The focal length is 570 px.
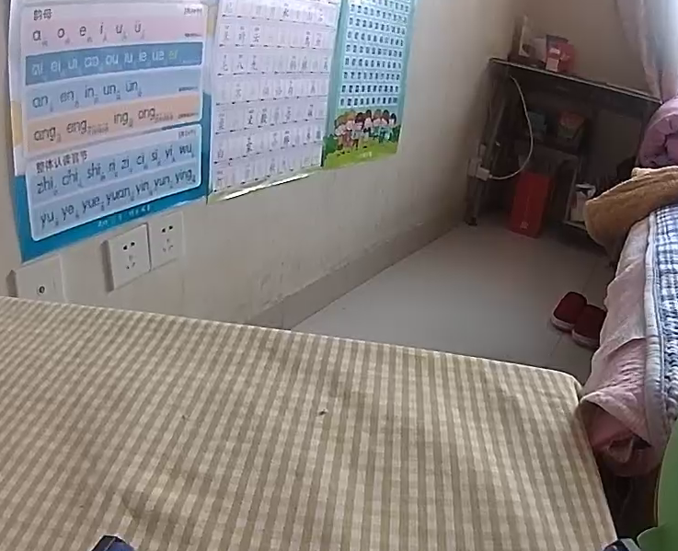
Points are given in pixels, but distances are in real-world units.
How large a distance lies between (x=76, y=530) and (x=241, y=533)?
9.2 cm

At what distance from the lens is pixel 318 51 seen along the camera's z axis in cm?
120.2

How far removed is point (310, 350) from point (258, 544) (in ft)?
0.641

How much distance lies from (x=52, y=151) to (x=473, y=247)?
5.480 feet

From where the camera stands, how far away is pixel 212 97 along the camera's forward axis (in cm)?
97.5

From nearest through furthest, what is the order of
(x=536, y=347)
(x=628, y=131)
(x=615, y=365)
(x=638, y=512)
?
(x=638, y=512) → (x=615, y=365) → (x=536, y=347) → (x=628, y=131)

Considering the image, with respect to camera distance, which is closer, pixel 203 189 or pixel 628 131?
pixel 203 189

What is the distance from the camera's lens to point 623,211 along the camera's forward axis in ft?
4.242

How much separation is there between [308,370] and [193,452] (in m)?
0.121

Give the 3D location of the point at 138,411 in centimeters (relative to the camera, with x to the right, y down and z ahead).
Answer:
(-13.5, 8.6, 35.4)

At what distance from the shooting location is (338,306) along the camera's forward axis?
5.074ft

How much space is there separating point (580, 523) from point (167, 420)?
26.8cm

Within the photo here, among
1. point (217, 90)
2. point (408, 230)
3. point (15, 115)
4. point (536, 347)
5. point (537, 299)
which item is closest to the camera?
point (15, 115)

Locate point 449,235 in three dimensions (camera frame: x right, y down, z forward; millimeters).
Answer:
(436, -168, 2236)

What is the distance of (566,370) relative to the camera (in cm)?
134.6

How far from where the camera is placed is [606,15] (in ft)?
7.259

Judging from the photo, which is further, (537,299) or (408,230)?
(408,230)

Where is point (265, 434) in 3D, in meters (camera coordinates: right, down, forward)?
(-0.047, 0.099, 0.346)

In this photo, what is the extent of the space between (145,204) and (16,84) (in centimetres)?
32.9

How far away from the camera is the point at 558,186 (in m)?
2.357

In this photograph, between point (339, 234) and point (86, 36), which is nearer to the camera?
point (86, 36)

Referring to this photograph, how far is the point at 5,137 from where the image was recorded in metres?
0.650

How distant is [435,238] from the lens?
2.149m
